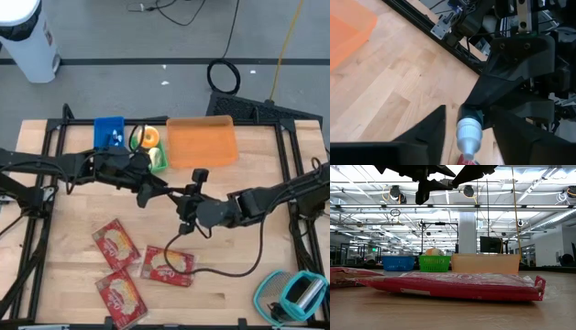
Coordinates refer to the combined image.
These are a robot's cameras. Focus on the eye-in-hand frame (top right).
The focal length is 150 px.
Operator: Looking at this frame, how far are the fingertips from the white-capped bottle at (468, 133), in meters? Roughly is fine.
Robot: 0.02
